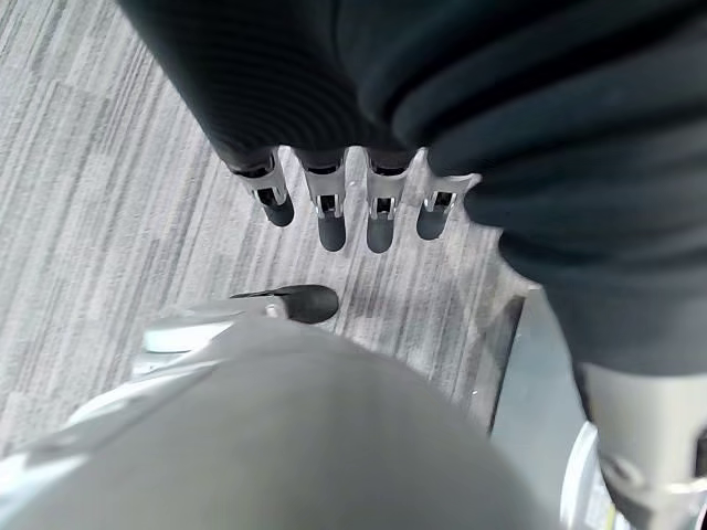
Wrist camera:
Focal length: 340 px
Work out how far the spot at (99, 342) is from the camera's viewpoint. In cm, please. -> I'd estimate 45.0 cm.
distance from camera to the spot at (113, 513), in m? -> Close to 0.113 m.
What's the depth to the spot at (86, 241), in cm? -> It's 45.1 cm away.
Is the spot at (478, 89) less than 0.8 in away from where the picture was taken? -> No.
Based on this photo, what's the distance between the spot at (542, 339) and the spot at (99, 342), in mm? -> I get 609 mm.
